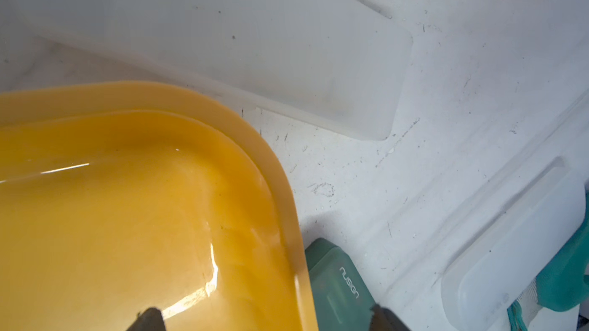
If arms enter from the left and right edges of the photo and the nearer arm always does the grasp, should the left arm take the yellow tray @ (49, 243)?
Yes

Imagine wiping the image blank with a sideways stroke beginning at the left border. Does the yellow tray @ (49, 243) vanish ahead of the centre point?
Yes

